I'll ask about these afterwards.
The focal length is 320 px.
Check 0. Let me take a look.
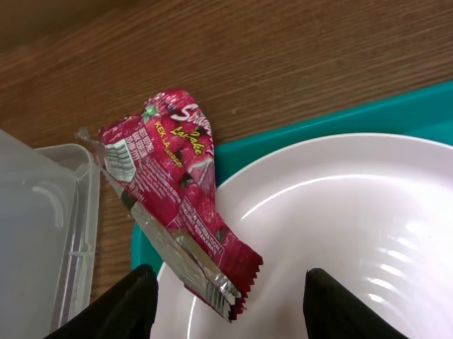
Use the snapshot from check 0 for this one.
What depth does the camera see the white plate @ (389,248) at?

About 14.3 cm

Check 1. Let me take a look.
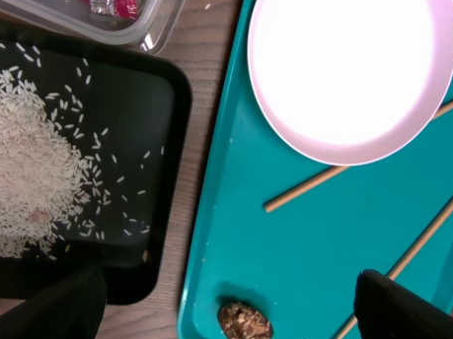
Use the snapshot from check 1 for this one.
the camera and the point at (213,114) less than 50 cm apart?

Yes

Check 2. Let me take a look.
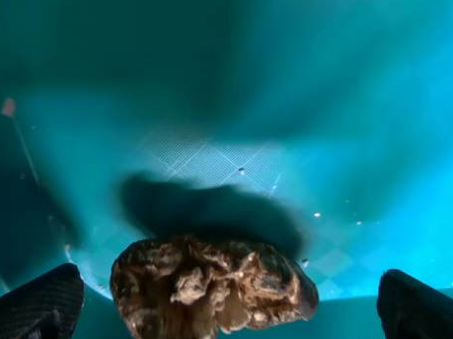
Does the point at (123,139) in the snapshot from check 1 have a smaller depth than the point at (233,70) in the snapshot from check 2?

No

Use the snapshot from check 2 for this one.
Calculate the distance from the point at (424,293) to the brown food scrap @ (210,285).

About 5.3 cm

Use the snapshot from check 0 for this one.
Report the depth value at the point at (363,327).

About 6.0 cm

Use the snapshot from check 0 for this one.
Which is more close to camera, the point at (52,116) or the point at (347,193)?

The point at (347,193)

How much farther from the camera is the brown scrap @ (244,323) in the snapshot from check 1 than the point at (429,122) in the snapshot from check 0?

13.1 cm

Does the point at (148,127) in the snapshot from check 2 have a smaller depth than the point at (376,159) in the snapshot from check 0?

Yes

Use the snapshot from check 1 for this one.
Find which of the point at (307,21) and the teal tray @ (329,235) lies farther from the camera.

The teal tray @ (329,235)

